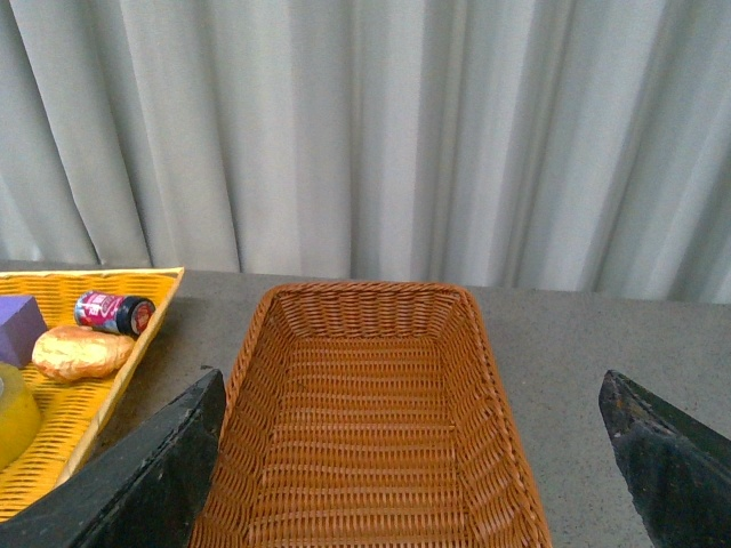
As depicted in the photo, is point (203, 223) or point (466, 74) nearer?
point (466, 74)

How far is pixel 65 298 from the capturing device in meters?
0.583

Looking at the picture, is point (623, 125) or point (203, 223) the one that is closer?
point (623, 125)

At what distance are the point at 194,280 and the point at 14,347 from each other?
0.246 meters

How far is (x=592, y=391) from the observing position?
1.609 feet

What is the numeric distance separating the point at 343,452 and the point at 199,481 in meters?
0.334

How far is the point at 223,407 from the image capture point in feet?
0.333

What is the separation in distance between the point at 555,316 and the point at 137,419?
0.522m

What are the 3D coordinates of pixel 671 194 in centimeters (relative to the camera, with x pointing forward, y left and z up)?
(58.9, -39.8, 11.1)

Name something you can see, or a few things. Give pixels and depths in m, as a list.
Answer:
- brown basket [366, 424]: 0.432 m

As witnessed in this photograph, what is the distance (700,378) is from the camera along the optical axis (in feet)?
1.679

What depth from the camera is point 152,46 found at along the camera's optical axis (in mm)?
519

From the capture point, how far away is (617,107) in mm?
536

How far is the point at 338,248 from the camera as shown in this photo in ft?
2.205

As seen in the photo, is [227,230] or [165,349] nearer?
[165,349]

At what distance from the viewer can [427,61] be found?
525 mm

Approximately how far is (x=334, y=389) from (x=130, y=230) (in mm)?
431

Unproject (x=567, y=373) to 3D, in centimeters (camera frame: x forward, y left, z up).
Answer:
(51.5, -22.9, -10.7)
